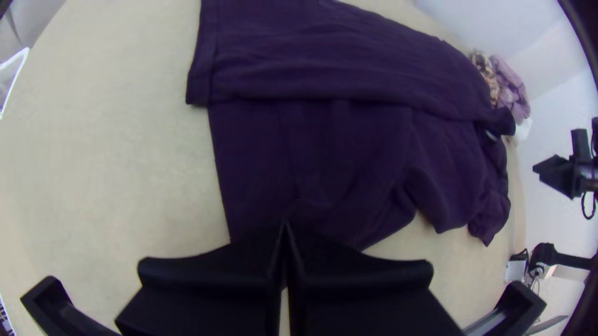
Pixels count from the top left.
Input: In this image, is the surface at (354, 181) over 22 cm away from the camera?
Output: No.
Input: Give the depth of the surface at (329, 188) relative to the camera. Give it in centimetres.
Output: 14.4 cm.
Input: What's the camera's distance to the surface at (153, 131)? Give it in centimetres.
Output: 13.5 cm.
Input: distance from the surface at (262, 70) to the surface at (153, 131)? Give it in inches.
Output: 3.7 in.
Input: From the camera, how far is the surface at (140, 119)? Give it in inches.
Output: 5.3 in.
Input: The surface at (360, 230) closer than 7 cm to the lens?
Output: No.
